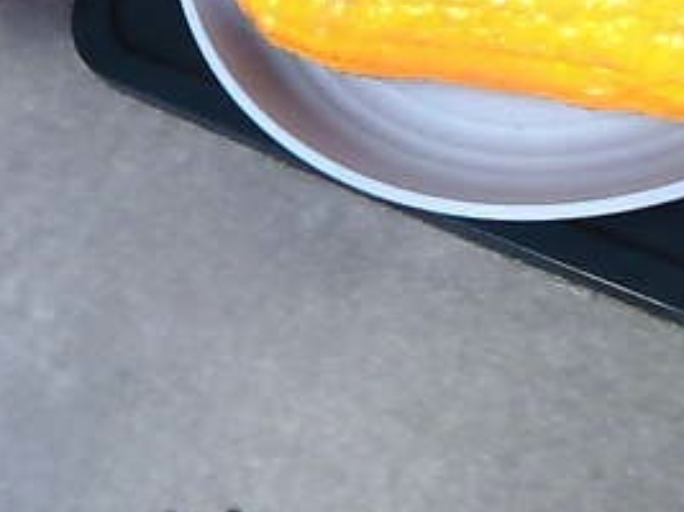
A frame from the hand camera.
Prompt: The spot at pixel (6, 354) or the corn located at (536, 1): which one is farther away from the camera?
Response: spot at pixel (6, 354)

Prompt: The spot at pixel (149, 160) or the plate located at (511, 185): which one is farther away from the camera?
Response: spot at pixel (149, 160)

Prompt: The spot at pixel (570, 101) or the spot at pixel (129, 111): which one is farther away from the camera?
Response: spot at pixel (129, 111)

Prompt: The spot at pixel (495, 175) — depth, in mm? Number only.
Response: 275

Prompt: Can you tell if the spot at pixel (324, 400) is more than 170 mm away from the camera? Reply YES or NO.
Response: YES

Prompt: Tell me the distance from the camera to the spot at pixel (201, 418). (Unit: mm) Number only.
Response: 291

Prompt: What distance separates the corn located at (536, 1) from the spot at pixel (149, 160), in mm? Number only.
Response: 119

